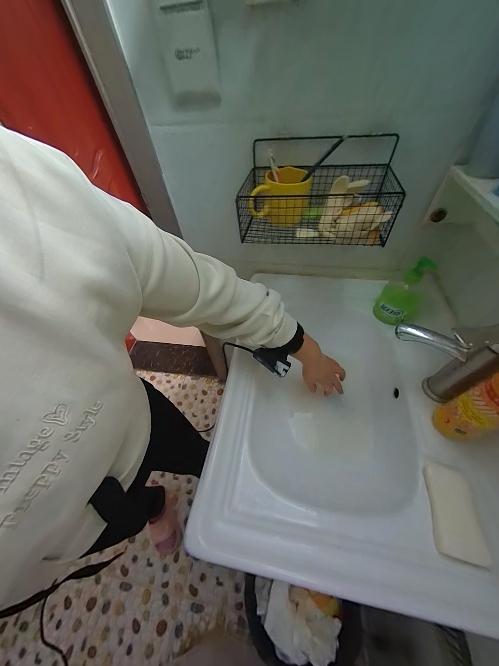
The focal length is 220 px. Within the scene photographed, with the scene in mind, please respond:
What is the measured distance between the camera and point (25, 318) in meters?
0.146

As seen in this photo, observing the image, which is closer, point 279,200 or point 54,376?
point 54,376

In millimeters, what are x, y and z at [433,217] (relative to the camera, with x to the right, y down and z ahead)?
(386, -242, 463)

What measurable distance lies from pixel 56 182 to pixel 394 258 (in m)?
0.658

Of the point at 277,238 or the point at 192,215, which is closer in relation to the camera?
the point at 277,238

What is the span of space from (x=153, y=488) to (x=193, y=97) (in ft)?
4.221

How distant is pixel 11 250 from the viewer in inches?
5.41

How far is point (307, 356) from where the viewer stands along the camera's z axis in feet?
1.372

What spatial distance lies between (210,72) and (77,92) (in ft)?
0.854

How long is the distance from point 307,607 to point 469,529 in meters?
0.493

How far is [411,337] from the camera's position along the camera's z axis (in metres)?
0.377

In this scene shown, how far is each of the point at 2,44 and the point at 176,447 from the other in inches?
50.60

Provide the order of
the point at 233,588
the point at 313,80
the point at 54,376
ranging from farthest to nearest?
the point at 233,588 > the point at 313,80 > the point at 54,376

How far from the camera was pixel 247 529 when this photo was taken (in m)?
0.328

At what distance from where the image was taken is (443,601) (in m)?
0.266

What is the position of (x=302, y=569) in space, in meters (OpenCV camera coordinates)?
(0.070, 0.312, 0.291)

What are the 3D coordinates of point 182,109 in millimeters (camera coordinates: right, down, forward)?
(-127, -419, 414)

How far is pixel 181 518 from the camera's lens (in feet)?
3.178

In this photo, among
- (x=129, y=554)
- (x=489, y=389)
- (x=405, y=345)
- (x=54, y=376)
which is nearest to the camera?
(x=54, y=376)

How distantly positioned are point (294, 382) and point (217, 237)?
1.452 feet

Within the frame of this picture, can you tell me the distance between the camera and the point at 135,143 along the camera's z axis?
45.6cm

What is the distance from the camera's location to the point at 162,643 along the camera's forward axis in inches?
30.72

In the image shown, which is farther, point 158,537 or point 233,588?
point 158,537
